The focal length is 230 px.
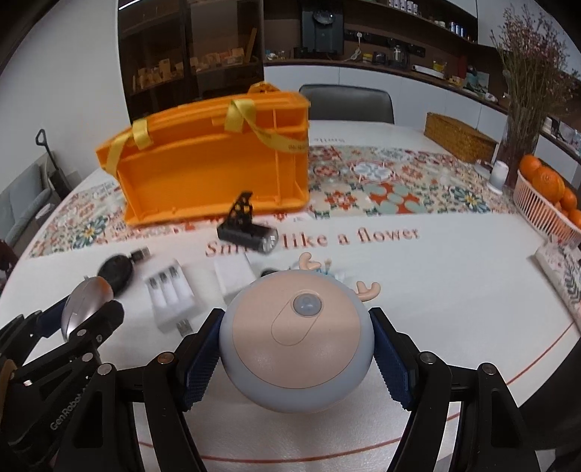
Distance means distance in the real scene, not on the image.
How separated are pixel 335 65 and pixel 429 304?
125.1cm

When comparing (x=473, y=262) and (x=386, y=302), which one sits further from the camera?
(x=473, y=262)

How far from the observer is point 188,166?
26.5cm

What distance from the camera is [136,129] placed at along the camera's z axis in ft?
0.691

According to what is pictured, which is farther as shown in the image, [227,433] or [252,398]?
[227,433]

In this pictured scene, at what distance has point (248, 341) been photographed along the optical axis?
0.275ft

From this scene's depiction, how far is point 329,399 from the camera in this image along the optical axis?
74 mm

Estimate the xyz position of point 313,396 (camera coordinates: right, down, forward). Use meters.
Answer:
(0.008, 0.061, 0.072)

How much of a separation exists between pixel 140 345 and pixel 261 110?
267 millimetres

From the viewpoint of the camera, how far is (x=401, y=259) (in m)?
0.246

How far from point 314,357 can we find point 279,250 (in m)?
0.189

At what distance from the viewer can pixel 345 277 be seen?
23.0cm

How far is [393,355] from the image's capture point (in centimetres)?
7.2

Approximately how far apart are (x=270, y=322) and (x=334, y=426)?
11.5cm

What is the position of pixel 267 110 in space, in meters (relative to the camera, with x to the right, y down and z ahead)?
(-0.024, -0.134, 0.219)

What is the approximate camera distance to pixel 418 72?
1.139 m

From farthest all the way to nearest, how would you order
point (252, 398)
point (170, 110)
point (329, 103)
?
point (329, 103), point (170, 110), point (252, 398)

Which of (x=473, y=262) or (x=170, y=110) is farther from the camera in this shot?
(x=170, y=110)

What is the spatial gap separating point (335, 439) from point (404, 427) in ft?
0.178

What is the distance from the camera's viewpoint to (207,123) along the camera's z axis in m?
0.225

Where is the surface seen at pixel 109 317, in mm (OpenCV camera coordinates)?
(-126, 54, 116)

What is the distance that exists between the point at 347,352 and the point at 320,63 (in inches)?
51.30

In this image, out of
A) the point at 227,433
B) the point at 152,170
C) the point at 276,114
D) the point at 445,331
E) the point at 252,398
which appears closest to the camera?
the point at 252,398
